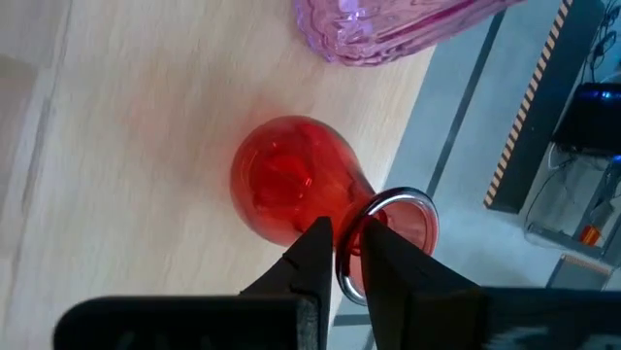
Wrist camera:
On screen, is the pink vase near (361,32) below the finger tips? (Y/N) N
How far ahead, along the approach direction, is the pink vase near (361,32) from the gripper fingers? 60 mm
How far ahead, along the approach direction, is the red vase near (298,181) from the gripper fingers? 32 mm
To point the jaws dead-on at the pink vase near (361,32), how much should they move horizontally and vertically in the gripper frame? Right: 10 mm, then up: 66 mm
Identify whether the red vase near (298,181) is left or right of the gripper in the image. Left
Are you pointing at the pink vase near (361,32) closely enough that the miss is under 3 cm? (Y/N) N
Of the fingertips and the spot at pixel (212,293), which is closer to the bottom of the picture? The spot at pixel (212,293)
